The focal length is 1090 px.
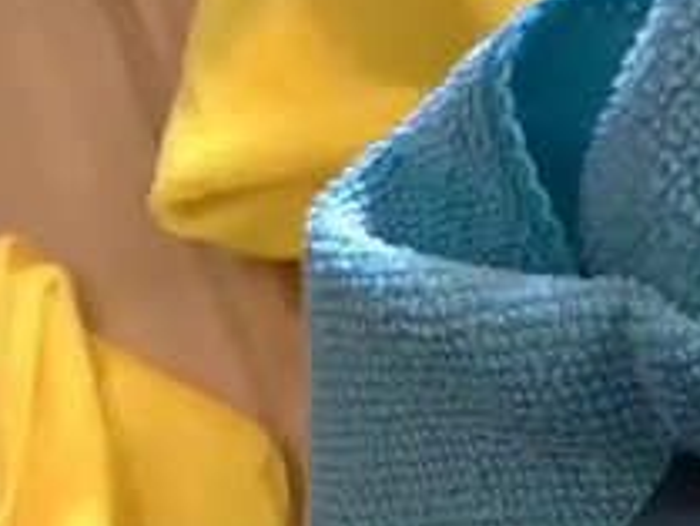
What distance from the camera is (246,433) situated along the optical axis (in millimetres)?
342

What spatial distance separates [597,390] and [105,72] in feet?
1.147

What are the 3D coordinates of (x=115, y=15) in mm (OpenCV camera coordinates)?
(-80, -90, 437)

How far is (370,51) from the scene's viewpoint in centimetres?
33.4

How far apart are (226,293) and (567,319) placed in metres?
0.272

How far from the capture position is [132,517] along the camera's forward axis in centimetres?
34.2

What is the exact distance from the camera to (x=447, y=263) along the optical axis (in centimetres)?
11.7

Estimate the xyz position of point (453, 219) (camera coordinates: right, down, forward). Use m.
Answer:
(0.012, -0.005, 0.127)

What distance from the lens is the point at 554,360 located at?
105 mm

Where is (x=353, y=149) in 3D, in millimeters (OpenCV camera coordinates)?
(3, -32, 323)

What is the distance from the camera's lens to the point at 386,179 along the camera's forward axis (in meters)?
0.131

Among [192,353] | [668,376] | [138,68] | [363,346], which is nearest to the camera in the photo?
[668,376]

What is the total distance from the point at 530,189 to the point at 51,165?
0.321 metres

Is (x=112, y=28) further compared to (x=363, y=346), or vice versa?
(x=112, y=28)

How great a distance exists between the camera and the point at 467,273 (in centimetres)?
11.4

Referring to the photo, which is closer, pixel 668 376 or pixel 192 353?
pixel 668 376

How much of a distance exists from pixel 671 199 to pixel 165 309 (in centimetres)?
29.0

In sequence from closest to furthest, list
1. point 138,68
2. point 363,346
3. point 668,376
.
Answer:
point 668,376 → point 363,346 → point 138,68

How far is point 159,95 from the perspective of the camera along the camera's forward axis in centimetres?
41.3

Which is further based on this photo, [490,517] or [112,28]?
[112,28]

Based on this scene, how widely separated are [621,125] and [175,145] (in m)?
0.255

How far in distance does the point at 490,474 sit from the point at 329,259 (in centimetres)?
2.9

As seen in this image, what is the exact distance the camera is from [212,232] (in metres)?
0.348
